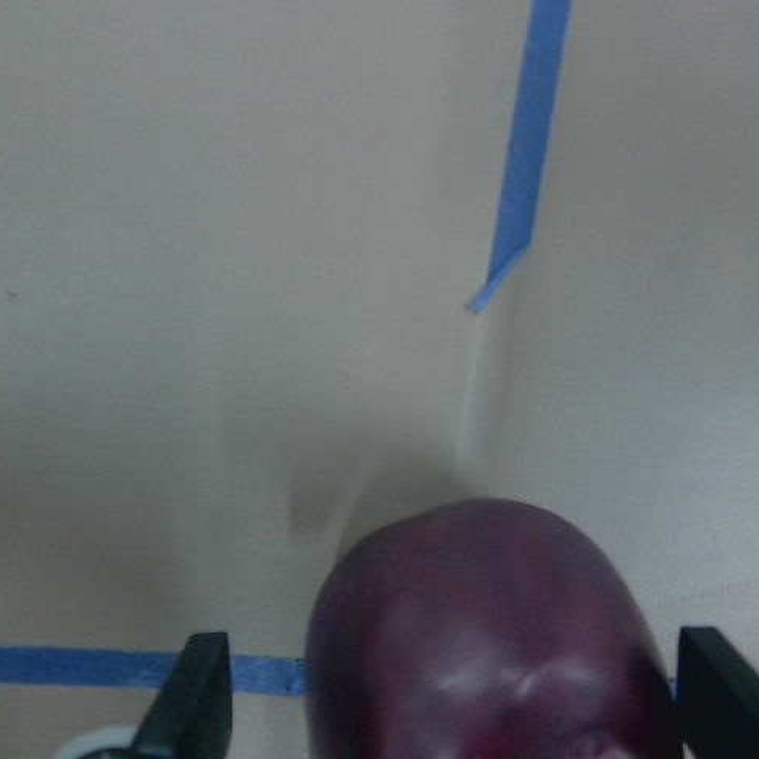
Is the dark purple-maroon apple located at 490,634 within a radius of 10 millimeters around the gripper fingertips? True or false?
false
